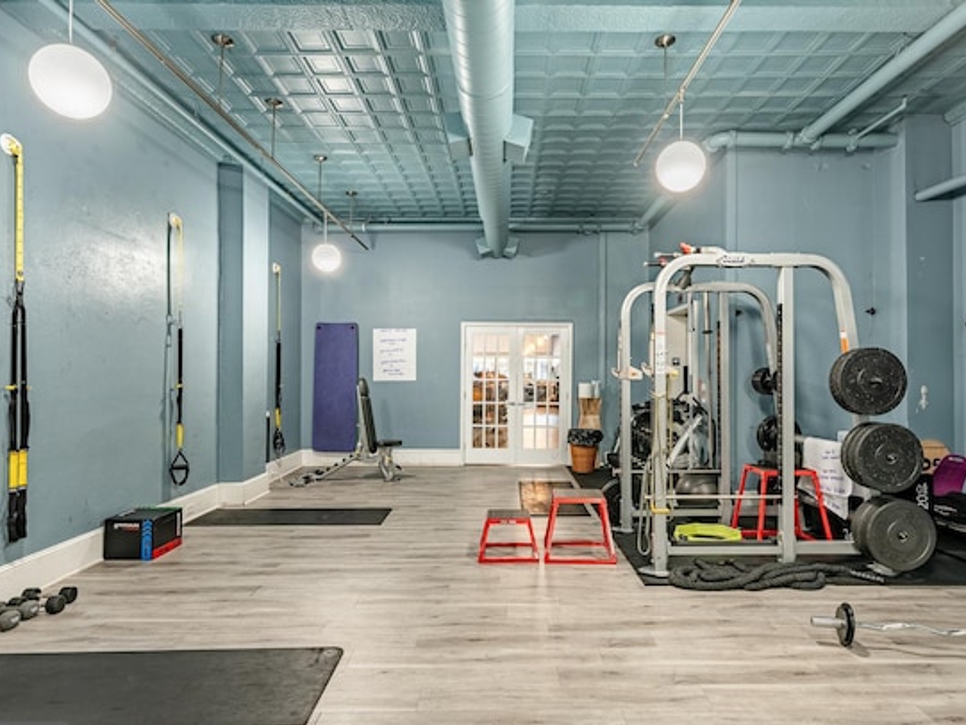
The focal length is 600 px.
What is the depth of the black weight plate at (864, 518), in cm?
370.5
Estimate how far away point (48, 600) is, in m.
3.217
